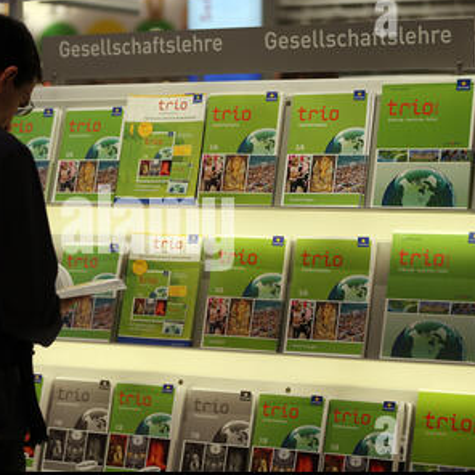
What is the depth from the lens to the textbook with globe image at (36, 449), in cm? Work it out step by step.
Edge pixels: (42, 375), (30, 470)
Real size across the line of sight ≈ 36.5 cm
Size in the image = sqrt((42 - 30)^2 + (470 - 375)^2) = 96 px
Focal length ≈ 930 px
Depth = focal length * real size / size in the image = 930 * 36.5 / 96 = 353.6 cm
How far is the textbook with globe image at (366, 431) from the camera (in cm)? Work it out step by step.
Edge pixels: (324, 434), (399, 434)
Real size across the line of sight ≈ 25.6 cm
Size in the image = 399 - 324 = 75 px
Depth = focal length * real size / size in the image = 930 * 25.6 / 75 = 317.4 cm
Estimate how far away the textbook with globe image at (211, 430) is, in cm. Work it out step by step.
Edge pixels: (215, 390), (215, 471)
Real size across the line of sight ≈ 28.9 cm
Size in the image = 471 - 390 = 81 px
Depth = focal length * real size / size in the image = 930 * 28.9 / 81 = 331.8 cm
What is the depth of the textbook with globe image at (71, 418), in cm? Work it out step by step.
Edge pixels: (81, 380), (71, 471)
Real size across the line of sight ≈ 34.3 cm
Size in the image = sqrt((81 - 71)^2 + (471 - 380)^2) = 92 px
Depth = focal length * real size / size in the image = 930 * 34.3 / 92 = 346.7 cm
